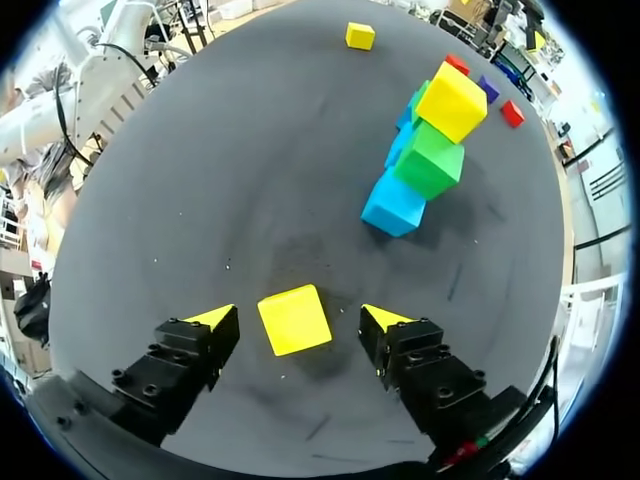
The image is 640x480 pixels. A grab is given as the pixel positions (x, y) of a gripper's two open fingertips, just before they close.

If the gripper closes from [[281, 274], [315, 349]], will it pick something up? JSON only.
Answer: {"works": true}

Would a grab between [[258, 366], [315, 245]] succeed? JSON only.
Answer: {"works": true}

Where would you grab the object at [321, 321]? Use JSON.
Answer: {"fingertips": [[254, 325], [337, 301]]}

